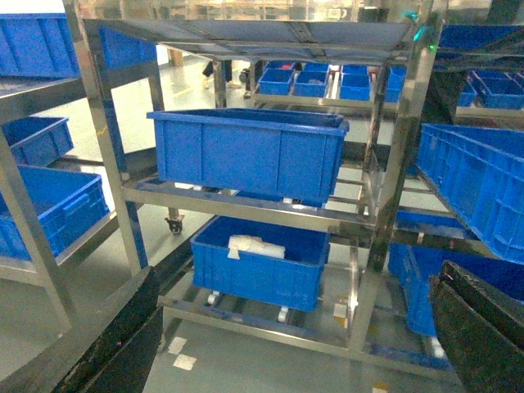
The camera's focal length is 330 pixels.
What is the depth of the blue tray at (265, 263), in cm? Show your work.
Actual size: about 40.6 cm
Edge pixels: (193, 251), (320, 273)
Size in the image = sqrt((320 - 193)^2 + (273 - 251)^2) = 129 px
Distance from the camera = focal length * actual size / size in the image = 330 * 40.6 / 129 = 103.9 cm
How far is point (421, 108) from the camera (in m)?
0.578
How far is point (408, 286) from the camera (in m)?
1.057
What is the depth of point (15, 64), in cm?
102.5
